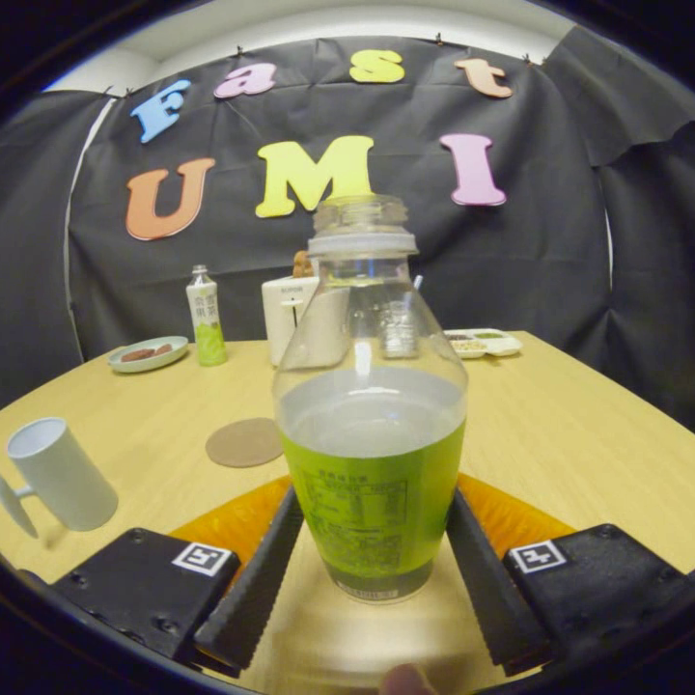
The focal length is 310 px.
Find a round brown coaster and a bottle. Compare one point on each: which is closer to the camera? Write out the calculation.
Round brown coaster: at (242, 445), depth ≈ 27.7 cm
Bottle: at (371, 377), depth ≈ 8.7 cm
Comparison: 8.7 < 27.7
Closer: bottle
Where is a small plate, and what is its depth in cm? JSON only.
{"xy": [174, 353], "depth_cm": 53.5}
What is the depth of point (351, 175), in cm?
68.7
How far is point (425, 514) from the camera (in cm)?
9.6
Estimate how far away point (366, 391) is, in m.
0.086
